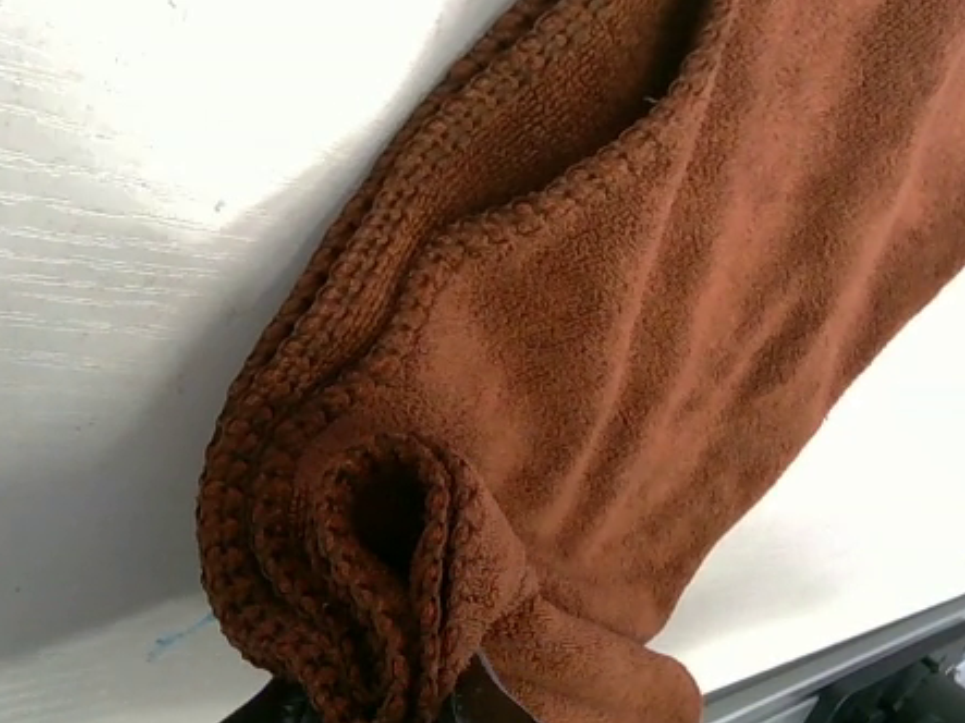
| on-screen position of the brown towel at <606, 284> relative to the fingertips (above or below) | Above |
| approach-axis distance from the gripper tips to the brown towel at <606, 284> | 4 centimetres |
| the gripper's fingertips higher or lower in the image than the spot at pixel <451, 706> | Higher |
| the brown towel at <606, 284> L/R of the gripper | Right |
